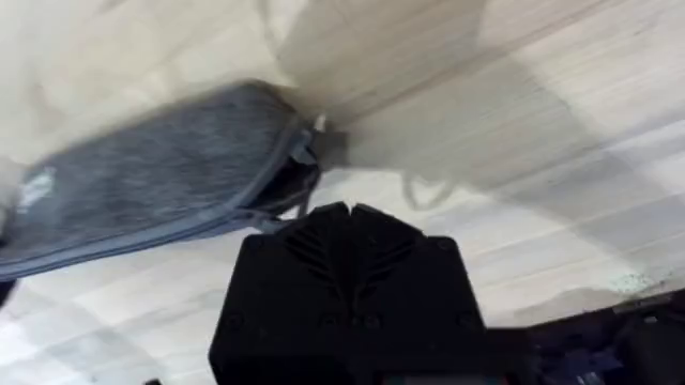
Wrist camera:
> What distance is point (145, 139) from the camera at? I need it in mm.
235 mm
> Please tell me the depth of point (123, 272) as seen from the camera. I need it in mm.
361 mm
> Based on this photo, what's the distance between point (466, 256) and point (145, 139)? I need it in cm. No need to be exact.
25 cm
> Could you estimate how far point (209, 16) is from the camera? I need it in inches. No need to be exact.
9 in
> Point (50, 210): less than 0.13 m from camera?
no
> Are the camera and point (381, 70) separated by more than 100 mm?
yes
